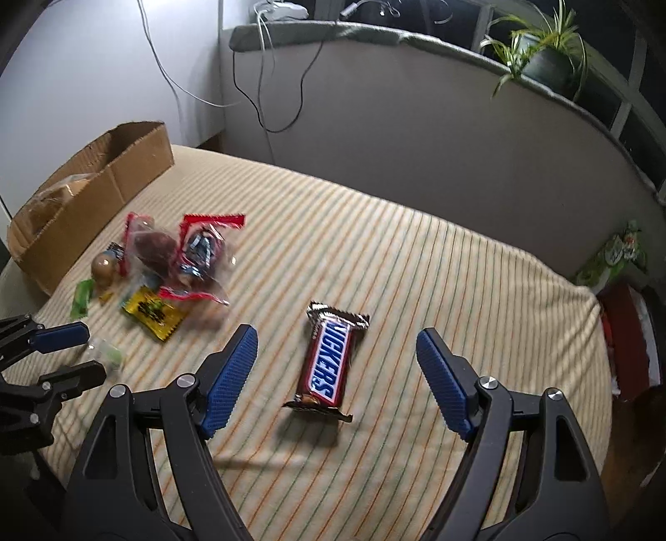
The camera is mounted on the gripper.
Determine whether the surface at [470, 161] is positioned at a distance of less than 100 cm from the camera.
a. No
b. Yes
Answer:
b
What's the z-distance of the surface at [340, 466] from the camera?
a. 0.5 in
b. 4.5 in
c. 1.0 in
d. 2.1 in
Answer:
b
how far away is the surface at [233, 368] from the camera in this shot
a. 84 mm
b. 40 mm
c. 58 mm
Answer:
a
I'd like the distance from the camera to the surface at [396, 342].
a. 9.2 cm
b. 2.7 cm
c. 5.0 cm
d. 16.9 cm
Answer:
d
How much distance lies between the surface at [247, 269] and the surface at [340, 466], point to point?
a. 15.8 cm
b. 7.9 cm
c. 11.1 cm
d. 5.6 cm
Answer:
a
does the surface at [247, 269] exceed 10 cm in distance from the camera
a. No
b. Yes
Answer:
b
